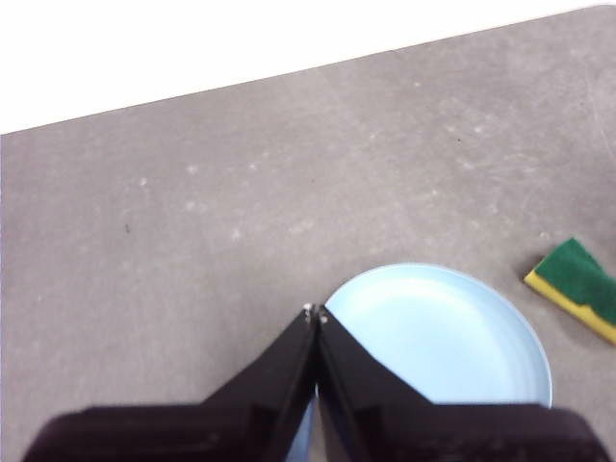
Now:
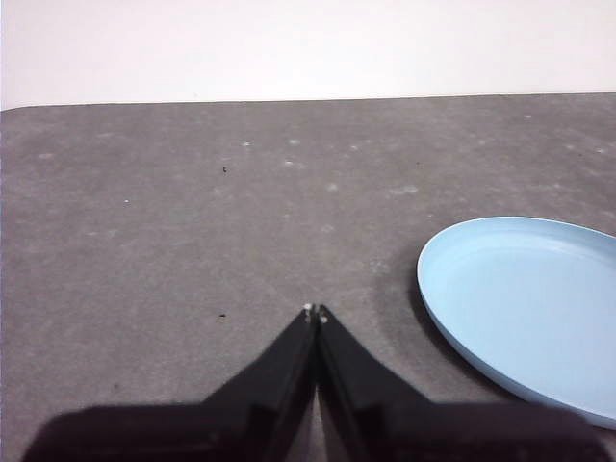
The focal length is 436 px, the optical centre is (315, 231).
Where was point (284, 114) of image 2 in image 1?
[177, 121]
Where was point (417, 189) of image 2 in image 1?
[313, 221]
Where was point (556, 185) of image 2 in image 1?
[434, 190]
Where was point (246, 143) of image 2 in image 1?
[144, 181]
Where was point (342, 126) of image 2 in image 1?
[238, 133]
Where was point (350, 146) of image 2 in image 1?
[249, 166]
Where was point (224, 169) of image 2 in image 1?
[127, 228]
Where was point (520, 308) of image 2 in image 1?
[393, 365]
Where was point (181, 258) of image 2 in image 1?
[108, 367]
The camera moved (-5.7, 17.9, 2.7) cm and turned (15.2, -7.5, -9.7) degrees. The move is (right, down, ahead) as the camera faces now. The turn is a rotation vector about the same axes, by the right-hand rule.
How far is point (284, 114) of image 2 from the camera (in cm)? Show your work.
Match in image 1: (177, 121)
Lens distortion: small
Corrected for the turn = (177, 121) rotated by (-15.2, 7.5, 9.7) degrees = (251, 225)
Shift in y = 225 - 114 = 111 px
Pixels from centre = 225 - 231 = -6 px
Depth = (focal length · move down - pixels from centre · move ahead) / shift = (436 · 17.9 - (-6) · 2.7) / 111 = (7804.4 - (-16.2)) / 111 = 7820.6 / 111 = 70.5 cm
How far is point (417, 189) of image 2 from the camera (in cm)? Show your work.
Match in image 1: (313, 221)
Lens distortion: small
Corrected for the turn = (313, 221) rotated by (-15.2, 7.5, 9.7) degrees = (363, 344)
Shift in y = 344 - 189 = 155 px
Pixels from centre = 344 - 231 = 113 px
Depth = (focal length · move down - pixels from centre · move ahead) / shift = (436 · 17.9 - 113 · 2.7) / 155 = (7804.4 - 305.1) / 155 = 7499.3 / 155 = 48.4 cm
